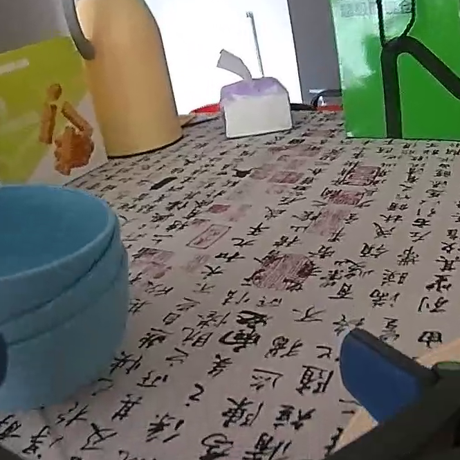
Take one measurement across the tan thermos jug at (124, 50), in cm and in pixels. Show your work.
True size ≈ 12.6 cm
Edges: (84, 63), (162, 39)
Apparent size = √((162 - 84)² + (63 - 39)²) = 82 px
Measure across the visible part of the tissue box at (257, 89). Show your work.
True size ≈ 10.2 cm
Edges: (219, 95), (285, 86)
Apparent size = √((285 - 219)² + (95 - 86)²) = 67 px
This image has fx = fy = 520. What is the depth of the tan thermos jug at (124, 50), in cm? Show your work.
Distance from the camera = focal length · true size / apparent size = 520 · 12.6 / 82 = 79.9 cm
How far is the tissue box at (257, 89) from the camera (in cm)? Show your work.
Distance from the camera = focal length · true size / apparent size = 520 · 10.2 / 67 = 79.2 cm
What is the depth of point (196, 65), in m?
3.350
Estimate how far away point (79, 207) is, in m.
0.344
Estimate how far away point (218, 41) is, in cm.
317.5
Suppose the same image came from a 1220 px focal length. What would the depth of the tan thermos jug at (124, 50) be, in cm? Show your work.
Distance from the camera = focal length · true size / apparent size = 1220 · 12.6 / 82 = 187.5 cm
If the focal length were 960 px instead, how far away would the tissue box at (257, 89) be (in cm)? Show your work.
Distance from the camera = focal length · true size / apparent size = 960 · 10.2 / 67 = 146.1 cm
